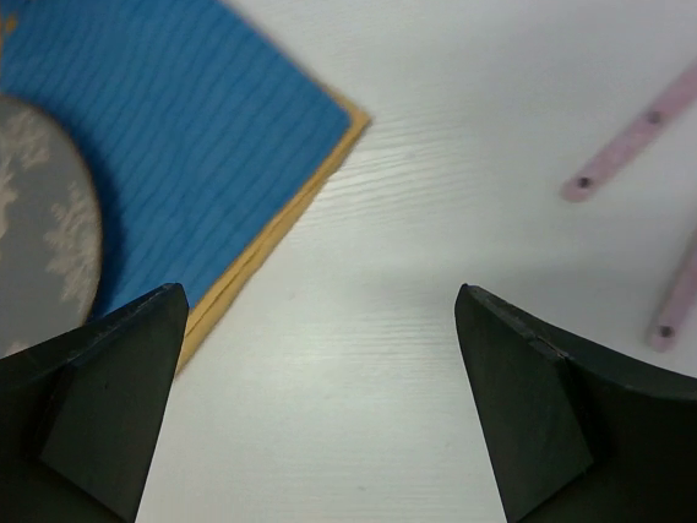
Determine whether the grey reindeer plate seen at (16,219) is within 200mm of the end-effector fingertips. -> Nope.
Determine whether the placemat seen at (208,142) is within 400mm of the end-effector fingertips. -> Yep.
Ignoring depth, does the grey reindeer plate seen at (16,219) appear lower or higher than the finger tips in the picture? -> Higher.
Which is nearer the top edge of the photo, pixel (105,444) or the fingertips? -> The fingertips.
